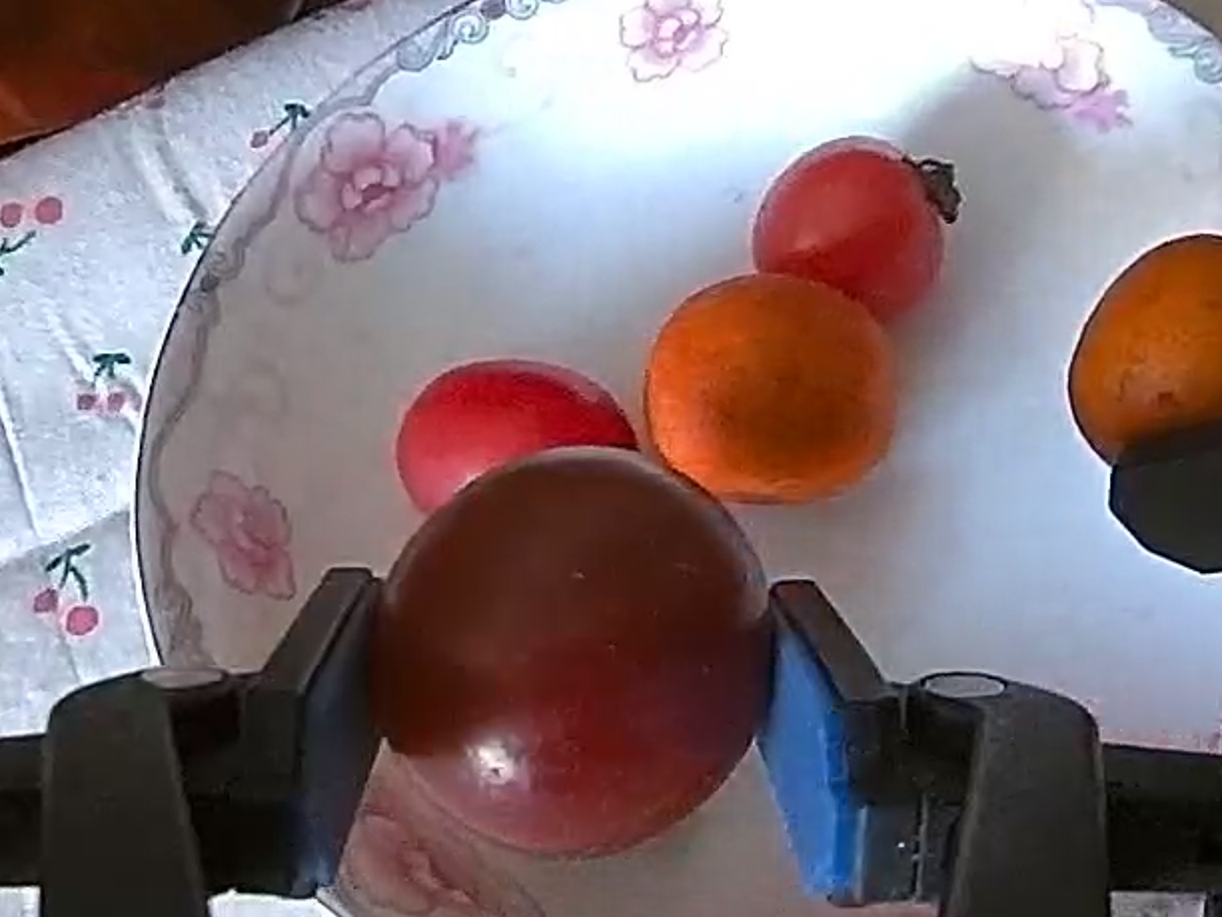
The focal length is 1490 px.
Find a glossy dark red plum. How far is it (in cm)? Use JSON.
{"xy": [568, 650], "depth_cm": 13.3}
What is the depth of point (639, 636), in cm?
13.5
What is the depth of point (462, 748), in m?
0.133
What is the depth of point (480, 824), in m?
0.136
